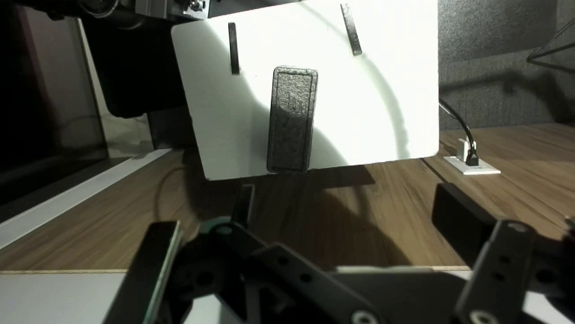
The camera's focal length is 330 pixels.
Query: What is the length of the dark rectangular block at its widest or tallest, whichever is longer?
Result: 0.122 meters.
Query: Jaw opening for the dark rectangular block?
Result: 0.052 meters.
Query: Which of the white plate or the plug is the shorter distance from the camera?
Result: The white plate.
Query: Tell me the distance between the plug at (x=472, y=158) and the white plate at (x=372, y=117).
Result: 0.621 meters.
